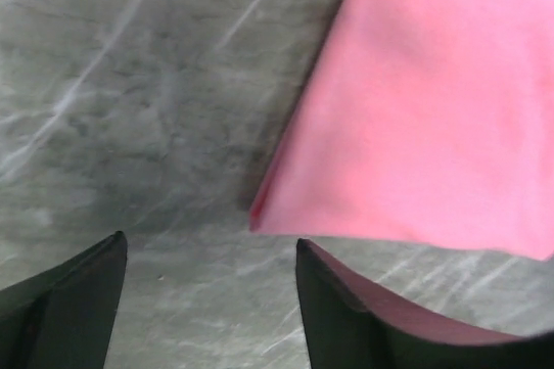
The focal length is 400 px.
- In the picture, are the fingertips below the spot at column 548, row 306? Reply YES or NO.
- NO
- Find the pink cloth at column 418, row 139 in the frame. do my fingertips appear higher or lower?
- Lower
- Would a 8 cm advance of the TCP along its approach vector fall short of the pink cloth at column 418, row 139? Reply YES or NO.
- NO
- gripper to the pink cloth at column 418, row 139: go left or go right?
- Right
